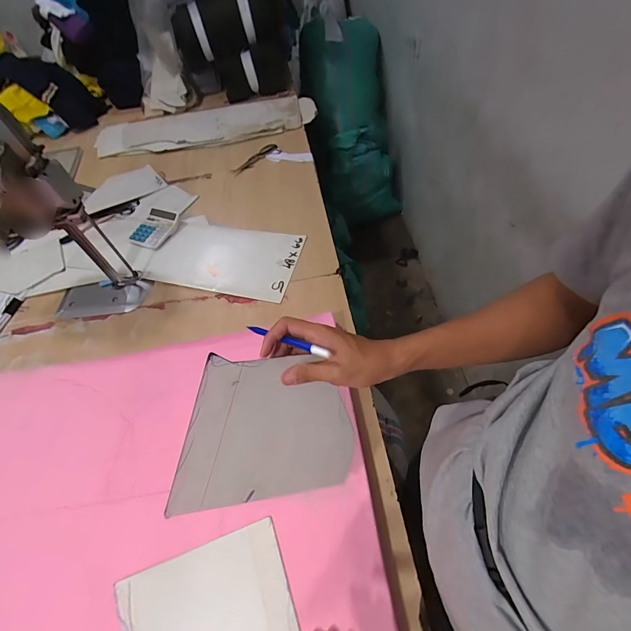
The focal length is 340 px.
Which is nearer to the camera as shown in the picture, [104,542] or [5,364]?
[104,542]

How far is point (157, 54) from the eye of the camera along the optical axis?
1399 millimetres

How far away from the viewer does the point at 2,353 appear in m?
0.835

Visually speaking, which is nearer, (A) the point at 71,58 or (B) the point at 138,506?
(B) the point at 138,506

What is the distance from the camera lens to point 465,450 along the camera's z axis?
406 millimetres

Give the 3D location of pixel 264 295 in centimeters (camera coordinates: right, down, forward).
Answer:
(-13.4, -5.3, 91.1)

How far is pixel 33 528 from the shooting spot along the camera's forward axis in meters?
0.593

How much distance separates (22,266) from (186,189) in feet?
1.783

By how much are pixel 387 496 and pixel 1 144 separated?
2.930 feet

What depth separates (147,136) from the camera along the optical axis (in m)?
1.363

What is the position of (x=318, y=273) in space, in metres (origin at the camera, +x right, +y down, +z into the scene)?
(0.008, -0.117, 0.944)

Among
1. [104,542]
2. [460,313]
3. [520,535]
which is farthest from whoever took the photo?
[460,313]

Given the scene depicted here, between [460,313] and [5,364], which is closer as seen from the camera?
[5,364]

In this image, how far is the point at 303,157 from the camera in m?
1.259

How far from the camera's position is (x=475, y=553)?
1.115ft

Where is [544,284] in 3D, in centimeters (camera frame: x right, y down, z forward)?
(27.2, -3.7, 40.9)

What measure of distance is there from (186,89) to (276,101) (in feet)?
1.290

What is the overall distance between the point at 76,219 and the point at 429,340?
0.764 m

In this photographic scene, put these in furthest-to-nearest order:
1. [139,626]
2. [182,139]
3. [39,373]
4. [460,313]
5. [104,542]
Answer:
[460,313], [182,139], [39,373], [104,542], [139,626]

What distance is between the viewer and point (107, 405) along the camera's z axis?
718mm

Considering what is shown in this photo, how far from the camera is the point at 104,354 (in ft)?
2.770

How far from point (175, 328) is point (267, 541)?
53.7 cm

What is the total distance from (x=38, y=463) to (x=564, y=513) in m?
0.838
